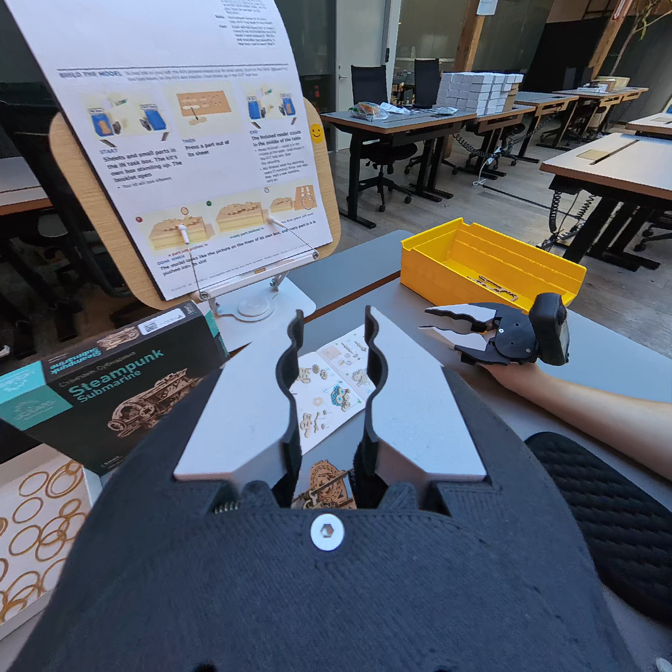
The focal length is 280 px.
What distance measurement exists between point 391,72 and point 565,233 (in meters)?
3.922

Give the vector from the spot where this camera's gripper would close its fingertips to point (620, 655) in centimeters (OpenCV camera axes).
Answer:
(4.2, 6.0, -11.2)

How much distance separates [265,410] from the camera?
79mm

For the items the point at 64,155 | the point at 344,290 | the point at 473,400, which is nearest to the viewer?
the point at 473,400

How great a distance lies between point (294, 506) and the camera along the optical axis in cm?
34.2

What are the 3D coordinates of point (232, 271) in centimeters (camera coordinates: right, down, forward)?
(-15.5, -9.7, 42.2)

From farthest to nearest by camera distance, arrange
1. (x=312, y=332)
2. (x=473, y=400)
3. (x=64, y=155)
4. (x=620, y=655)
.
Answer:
(x=312, y=332) → (x=64, y=155) → (x=473, y=400) → (x=620, y=655)

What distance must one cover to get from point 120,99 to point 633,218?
122.49 inches

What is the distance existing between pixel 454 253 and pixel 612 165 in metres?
1.346

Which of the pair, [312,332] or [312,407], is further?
[312,332]

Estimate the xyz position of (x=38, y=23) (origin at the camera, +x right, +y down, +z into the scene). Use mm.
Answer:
(-282, -296, 267)

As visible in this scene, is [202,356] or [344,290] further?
[344,290]

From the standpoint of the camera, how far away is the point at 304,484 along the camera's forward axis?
358 mm

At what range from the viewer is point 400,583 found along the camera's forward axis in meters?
0.044

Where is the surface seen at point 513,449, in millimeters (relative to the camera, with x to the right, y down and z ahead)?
(43, 27, 68)

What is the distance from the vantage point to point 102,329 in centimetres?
157.8

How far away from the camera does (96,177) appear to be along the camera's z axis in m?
0.316

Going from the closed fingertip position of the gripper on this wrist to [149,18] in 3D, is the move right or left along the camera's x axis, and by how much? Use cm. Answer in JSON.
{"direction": "left", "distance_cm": 20.4}

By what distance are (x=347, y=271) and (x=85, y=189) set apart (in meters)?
0.493

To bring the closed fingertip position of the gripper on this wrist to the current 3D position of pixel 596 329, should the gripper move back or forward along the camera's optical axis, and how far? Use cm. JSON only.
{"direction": "forward", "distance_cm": 41.9}

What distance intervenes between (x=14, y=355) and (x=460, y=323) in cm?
204.9

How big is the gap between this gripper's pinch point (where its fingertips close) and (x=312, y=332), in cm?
40.1

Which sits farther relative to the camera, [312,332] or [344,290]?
[344,290]

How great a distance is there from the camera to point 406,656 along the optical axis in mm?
38

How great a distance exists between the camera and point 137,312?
5.435ft

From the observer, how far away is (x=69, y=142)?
0.299m

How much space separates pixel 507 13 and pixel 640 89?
2.640 meters
